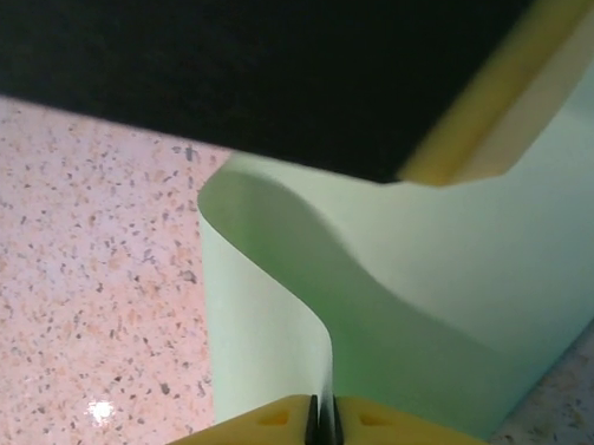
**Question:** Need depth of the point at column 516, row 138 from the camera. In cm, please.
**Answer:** approximately 5.5 cm

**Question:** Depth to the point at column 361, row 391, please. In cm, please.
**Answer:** approximately 11.0 cm

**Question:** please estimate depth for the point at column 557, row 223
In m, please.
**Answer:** approximately 0.090 m

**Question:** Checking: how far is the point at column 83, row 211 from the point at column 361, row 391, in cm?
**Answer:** approximately 12.4 cm

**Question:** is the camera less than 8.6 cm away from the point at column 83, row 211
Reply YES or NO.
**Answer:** NO

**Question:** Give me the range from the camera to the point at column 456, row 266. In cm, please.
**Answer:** approximately 10.0 cm

